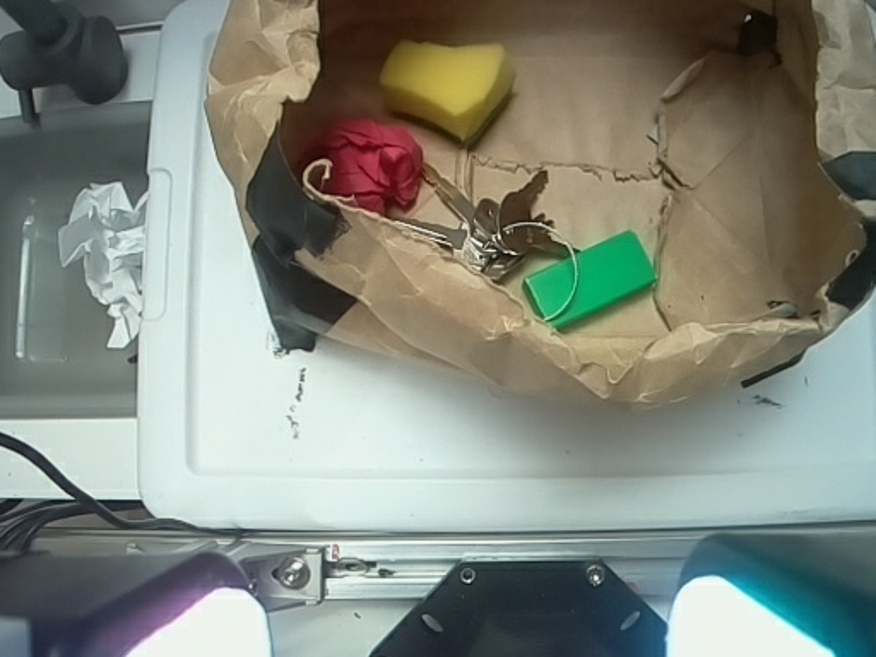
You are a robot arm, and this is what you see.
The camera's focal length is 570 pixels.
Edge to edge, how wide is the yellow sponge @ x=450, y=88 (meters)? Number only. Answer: 0.038
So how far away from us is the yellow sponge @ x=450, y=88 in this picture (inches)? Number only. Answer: 10.5
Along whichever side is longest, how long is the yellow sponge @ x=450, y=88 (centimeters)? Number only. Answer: 5.9
